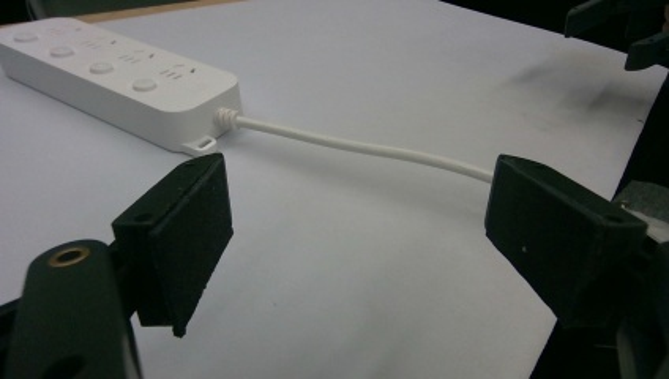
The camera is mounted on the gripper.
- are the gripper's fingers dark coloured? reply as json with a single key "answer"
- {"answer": "yes"}
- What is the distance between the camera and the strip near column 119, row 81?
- 9.2 in
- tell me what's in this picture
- a white power strip with its cord stretching across a white surface, seen between two dark gripper fingers.
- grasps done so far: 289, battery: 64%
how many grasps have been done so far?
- 289 grasps
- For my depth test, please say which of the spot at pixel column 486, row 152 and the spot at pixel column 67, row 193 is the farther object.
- the spot at pixel column 486, row 152
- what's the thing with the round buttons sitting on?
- a flat white surface
